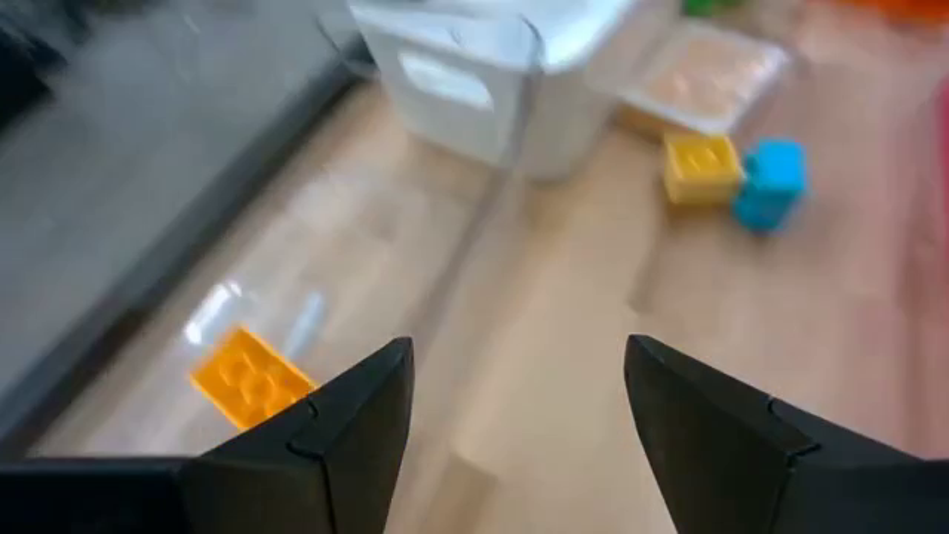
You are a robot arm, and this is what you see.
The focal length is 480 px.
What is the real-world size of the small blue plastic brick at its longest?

1.8 inches

